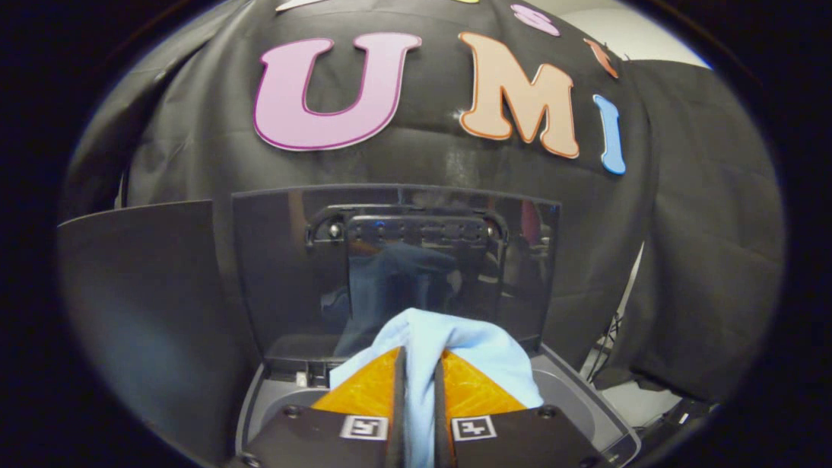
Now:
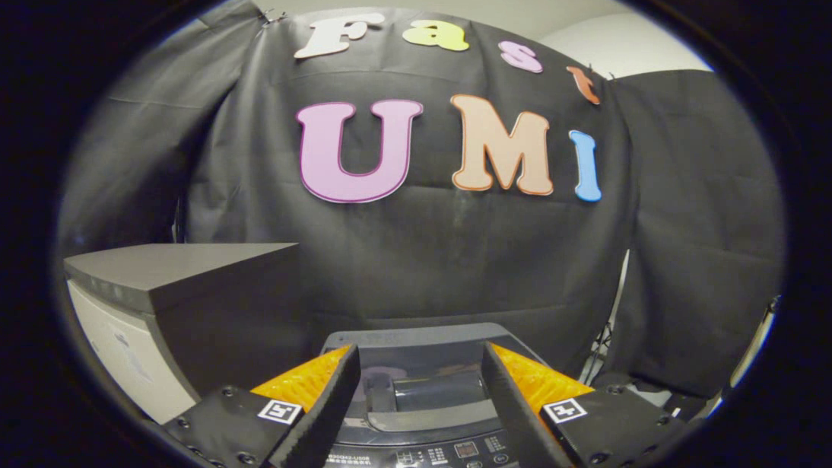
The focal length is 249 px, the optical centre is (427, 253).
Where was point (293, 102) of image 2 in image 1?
[262, 48]
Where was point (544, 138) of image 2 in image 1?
[569, 96]
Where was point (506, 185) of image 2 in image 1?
[527, 137]
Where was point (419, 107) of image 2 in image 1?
[416, 40]
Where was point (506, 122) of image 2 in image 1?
[526, 69]
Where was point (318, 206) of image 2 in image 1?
[273, 158]
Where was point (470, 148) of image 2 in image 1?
[483, 87]
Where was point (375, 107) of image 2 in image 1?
[359, 40]
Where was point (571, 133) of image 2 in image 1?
[595, 97]
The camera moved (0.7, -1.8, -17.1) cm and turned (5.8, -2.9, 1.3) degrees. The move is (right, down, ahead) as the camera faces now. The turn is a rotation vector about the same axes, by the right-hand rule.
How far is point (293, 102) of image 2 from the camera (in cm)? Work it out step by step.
Same point in image 1: (262, 48)
Lens distortion: too large to triangulate
Depth: about 46.1 cm
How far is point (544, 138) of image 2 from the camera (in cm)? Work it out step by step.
Same point in image 1: (569, 96)
Lens distortion: too large to triangulate
Depth: about 59.9 cm
